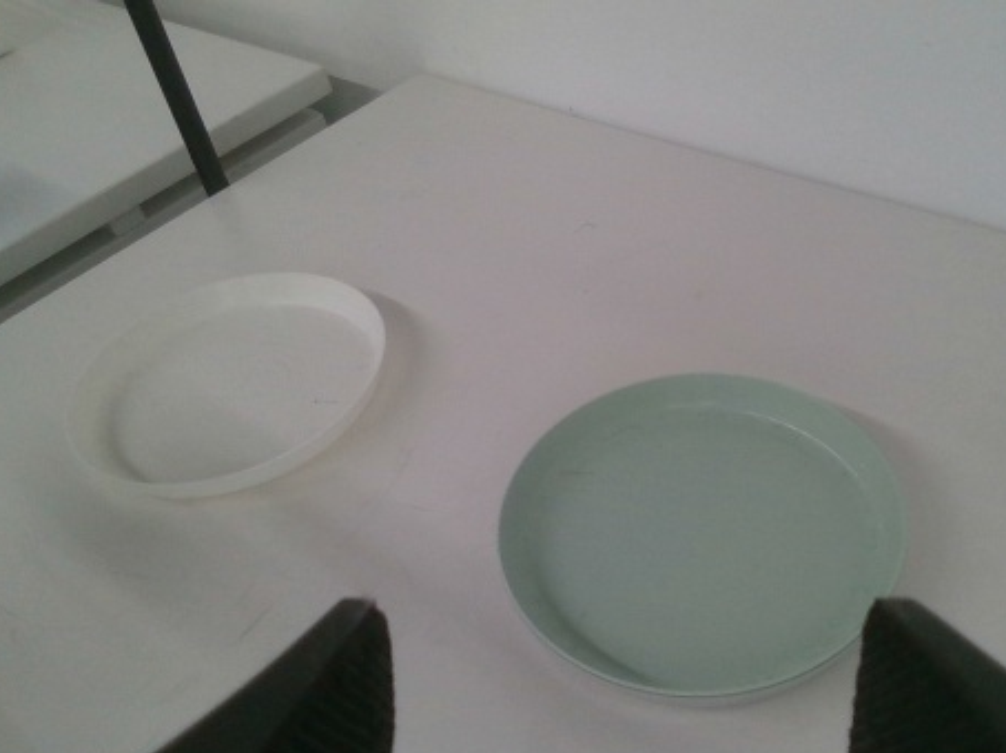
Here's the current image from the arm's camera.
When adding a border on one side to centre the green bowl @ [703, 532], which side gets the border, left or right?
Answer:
right
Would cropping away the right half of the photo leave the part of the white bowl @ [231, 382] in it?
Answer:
yes
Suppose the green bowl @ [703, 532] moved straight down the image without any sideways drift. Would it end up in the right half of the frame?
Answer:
yes
